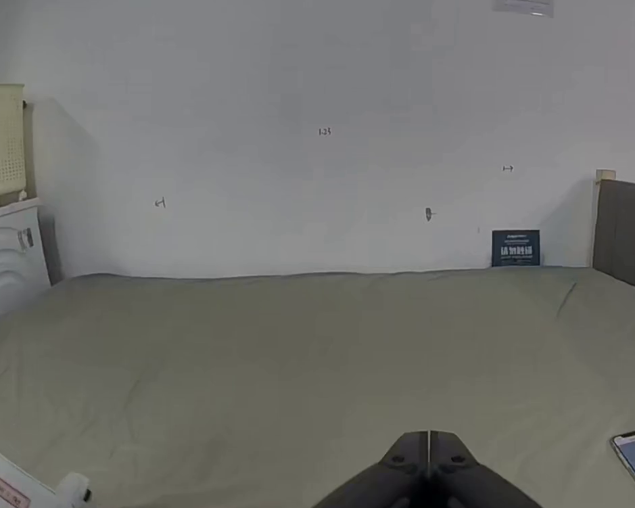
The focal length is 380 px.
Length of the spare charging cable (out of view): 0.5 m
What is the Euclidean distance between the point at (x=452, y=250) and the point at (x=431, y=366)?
27.2 inches
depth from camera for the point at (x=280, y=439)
19.9 inches
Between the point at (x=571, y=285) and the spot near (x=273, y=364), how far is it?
32.1 inches
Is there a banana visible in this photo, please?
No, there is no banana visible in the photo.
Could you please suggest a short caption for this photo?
Robot gripper facing a cloth-covered surface and plain wall
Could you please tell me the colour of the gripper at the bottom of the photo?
Black
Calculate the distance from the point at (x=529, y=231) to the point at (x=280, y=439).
42.6 inches
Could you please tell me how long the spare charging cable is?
The spare charging cable is 0.5 m long.
